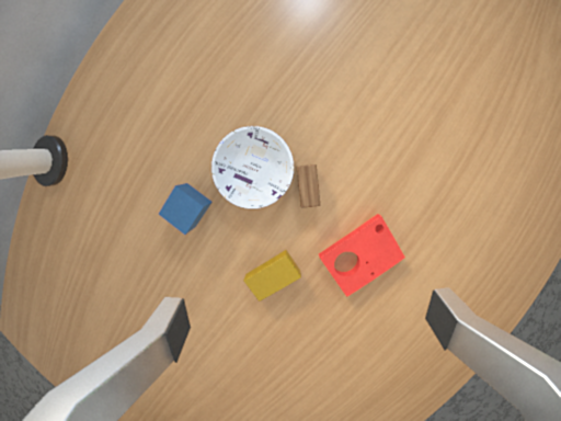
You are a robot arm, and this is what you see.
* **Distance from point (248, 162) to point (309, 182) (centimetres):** 8.9
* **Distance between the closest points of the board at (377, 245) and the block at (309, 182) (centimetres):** 6.2
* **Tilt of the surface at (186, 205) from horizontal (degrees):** 0
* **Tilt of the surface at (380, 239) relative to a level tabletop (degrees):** 0
